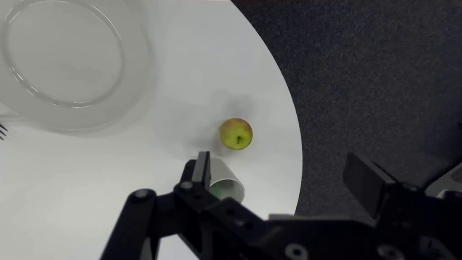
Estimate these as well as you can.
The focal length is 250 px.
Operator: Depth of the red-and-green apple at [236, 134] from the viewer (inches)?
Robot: 19.8 in
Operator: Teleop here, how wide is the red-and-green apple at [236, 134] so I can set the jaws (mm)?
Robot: 71 mm
